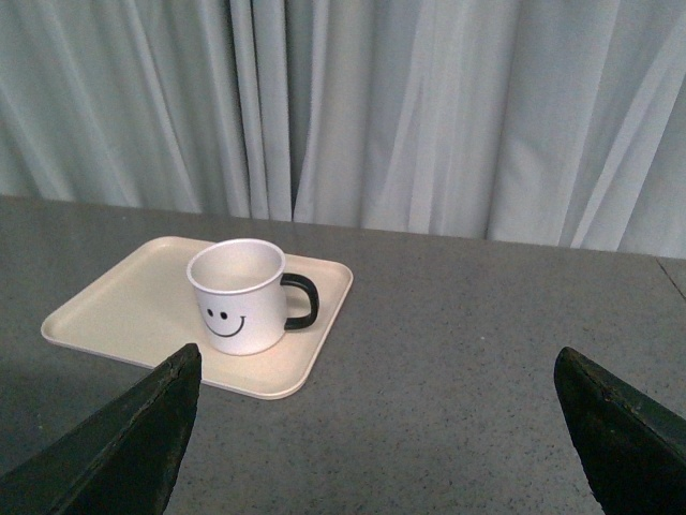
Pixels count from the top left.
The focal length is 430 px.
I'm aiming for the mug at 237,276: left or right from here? left
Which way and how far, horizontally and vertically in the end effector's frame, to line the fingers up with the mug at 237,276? 122 mm to the left / 170 mm down
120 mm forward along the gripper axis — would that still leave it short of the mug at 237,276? yes
